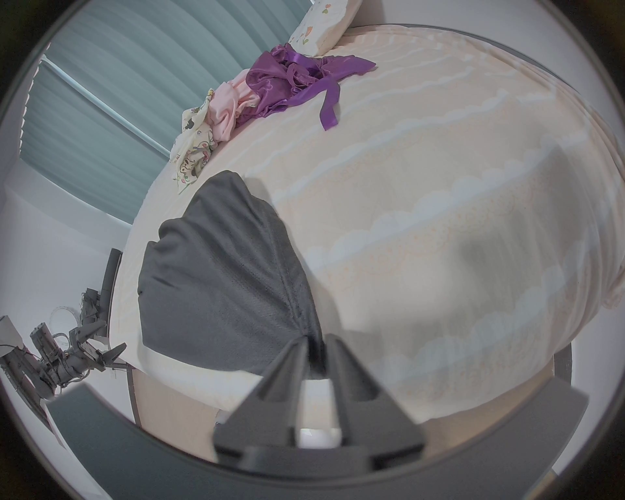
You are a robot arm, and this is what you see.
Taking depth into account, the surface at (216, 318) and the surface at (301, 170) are 15.4 cm apart.
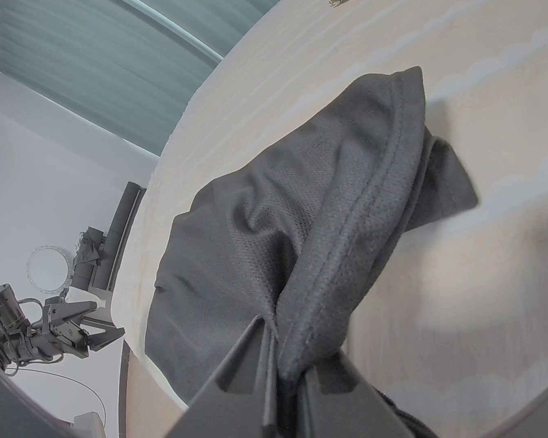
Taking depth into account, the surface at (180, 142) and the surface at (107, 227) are 187.3 cm apart.
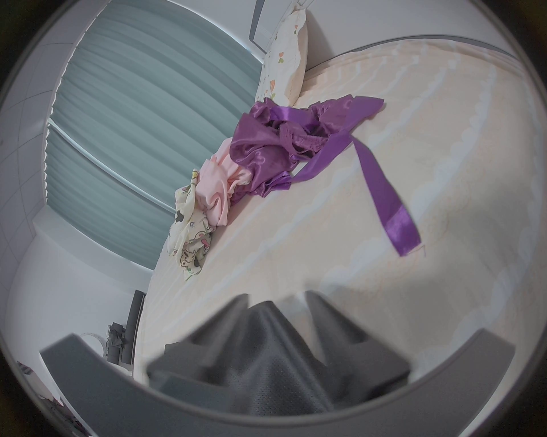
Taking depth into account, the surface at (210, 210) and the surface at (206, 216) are 1.7 cm apart.
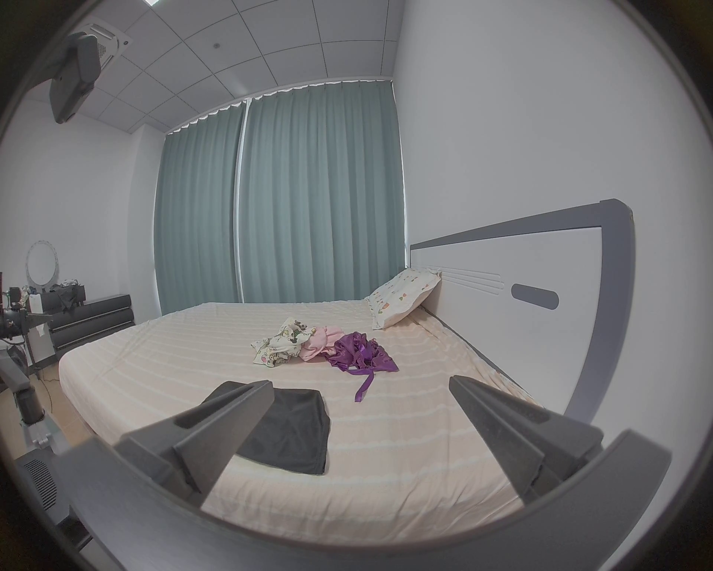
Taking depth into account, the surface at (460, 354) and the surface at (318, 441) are 55.2 cm apart.
